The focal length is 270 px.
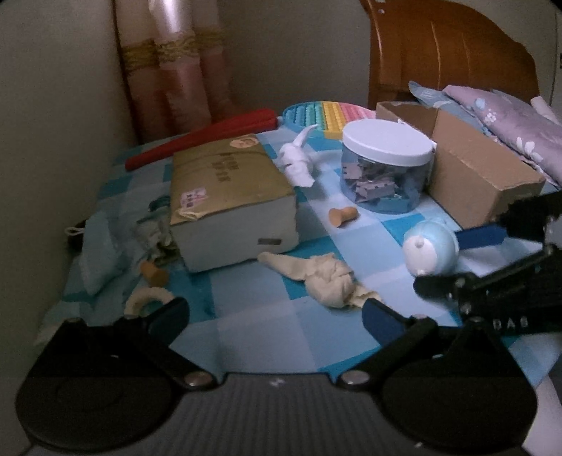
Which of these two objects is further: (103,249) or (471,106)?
(471,106)

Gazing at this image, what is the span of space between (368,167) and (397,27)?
1.098 m

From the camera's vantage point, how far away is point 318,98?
44.29 inches

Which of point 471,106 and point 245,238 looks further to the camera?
point 471,106

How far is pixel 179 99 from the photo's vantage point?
0.479m

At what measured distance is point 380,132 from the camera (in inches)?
9.89

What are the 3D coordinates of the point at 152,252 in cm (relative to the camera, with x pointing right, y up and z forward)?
(-11.2, -2.1, 21.4)

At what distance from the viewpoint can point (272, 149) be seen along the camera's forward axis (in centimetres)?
38.4

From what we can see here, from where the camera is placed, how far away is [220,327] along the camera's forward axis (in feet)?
0.565

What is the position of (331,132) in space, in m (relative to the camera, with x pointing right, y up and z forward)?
(0.081, 0.153, 0.404)

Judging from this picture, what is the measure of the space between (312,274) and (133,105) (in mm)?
587

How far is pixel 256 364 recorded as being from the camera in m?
0.151

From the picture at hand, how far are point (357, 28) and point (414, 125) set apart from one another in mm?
925

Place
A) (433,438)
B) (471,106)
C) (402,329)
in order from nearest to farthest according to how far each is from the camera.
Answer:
1. (433,438)
2. (402,329)
3. (471,106)

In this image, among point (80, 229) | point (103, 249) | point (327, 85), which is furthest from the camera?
point (327, 85)

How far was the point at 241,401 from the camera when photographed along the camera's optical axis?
4.8cm

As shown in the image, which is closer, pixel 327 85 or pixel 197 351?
pixel 197 351

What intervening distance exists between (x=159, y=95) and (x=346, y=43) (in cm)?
89.3

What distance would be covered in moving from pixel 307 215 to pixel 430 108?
11.82 inches

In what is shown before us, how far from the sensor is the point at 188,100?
48.1cm

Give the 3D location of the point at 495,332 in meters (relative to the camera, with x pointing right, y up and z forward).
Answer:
(0.076, -0.036, 0.066)

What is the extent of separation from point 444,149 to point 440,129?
184mm

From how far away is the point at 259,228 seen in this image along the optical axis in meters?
0.197
